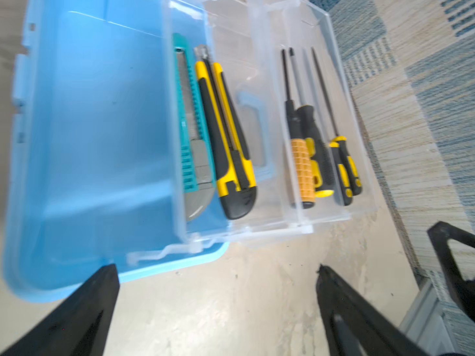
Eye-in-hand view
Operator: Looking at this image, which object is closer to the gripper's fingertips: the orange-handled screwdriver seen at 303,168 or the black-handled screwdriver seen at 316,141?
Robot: orange-handled screwdriver
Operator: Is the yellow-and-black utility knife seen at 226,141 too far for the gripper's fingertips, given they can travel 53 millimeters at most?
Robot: yes
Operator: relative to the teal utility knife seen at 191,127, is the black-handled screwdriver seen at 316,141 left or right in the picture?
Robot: right
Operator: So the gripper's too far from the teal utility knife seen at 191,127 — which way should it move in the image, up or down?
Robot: up
